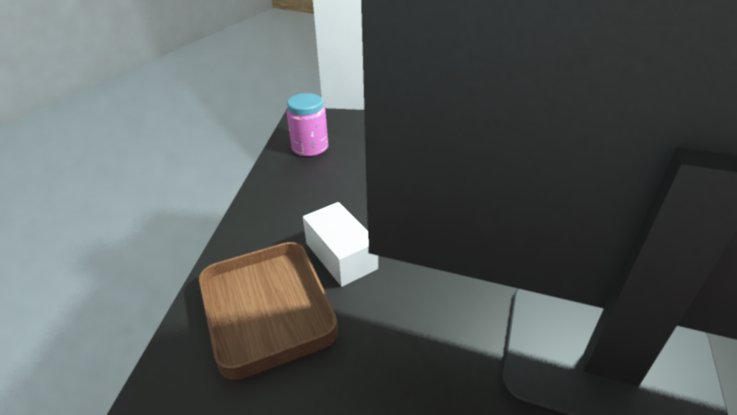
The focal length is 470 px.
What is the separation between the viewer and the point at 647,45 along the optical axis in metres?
0.33

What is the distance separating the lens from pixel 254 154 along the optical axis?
238.0 centimetres

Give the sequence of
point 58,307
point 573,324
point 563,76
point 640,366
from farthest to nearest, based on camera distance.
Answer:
point 58,307 > point 573,324 > point 640,366 > point 563,76

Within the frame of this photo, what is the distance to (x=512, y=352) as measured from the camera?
53.1cm

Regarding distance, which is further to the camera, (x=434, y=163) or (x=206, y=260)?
(x=206, y=260)

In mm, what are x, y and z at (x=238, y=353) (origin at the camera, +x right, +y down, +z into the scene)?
(-152, 171, 545)

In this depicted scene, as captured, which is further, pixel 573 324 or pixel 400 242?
pixel 573 324

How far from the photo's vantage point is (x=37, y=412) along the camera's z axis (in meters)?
1.32

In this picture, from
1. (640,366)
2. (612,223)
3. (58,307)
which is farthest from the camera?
(58,307)

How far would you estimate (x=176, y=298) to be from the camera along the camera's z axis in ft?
2.02

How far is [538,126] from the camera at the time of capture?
389 mm

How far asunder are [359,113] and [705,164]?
75.1 centimetres

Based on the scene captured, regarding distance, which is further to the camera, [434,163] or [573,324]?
[573,324]

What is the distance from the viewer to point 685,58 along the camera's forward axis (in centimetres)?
32.4

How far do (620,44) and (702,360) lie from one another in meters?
0.39

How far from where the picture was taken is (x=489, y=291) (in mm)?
615

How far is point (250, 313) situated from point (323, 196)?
259 mm

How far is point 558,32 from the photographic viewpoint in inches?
13.45

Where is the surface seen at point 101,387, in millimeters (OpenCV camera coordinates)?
(-789, 531, 1376)

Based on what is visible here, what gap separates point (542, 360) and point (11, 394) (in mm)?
1544

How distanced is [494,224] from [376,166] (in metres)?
0.13

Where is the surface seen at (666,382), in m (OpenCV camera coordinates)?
(0.319, 0.187, 0.498)

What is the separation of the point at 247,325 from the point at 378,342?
16.3 centimetres
